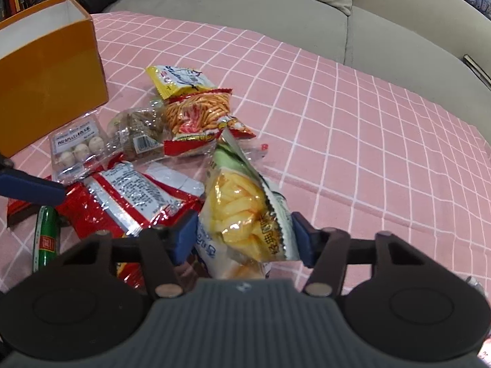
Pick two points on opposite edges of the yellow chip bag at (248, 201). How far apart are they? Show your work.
Real size ≈ 4.5 cm
Opposite edges: (201, 211), (282, 195)
Size in the image = √((282 − 201)² + (211 − 195)²) = 83 px
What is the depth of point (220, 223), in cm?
12.6
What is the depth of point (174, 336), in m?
0.040
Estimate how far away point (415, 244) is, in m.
0.214
